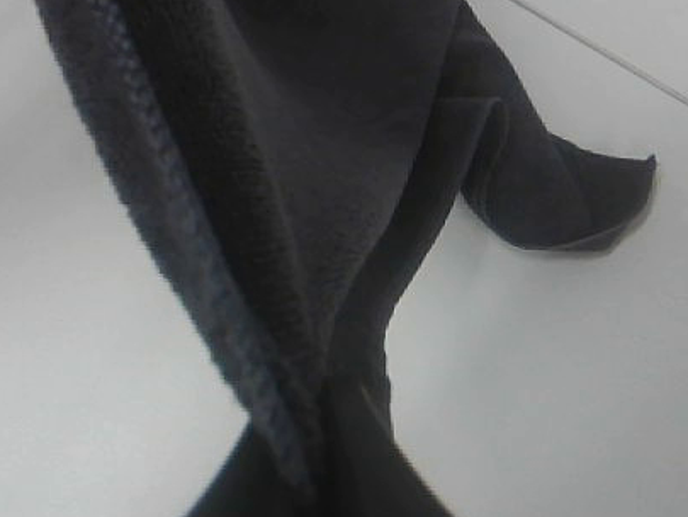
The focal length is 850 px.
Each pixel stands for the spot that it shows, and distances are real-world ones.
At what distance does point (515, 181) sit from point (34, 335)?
27.4 centimetres

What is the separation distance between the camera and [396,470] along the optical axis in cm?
9.3

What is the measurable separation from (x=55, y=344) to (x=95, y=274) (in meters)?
0.043

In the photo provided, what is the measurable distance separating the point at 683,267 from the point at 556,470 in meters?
0.128

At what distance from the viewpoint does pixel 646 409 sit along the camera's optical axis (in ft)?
1.470

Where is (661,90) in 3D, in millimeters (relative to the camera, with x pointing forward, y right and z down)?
(491, 180, -96)

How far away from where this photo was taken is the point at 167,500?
0.440m

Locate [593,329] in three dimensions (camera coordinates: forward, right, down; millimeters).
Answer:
(458, 131, 37)

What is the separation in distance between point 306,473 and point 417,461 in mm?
357

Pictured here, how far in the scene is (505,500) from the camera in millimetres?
438

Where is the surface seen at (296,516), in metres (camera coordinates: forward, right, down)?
(0.088, -0.005, 0.026)

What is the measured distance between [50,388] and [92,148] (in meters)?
0.139

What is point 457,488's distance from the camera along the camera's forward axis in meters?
0.439

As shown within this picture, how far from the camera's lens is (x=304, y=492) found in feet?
0.318

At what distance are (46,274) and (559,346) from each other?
282 mm

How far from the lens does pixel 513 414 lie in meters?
0.448

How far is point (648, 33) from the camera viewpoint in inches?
19.68

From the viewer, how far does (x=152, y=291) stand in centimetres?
46.7
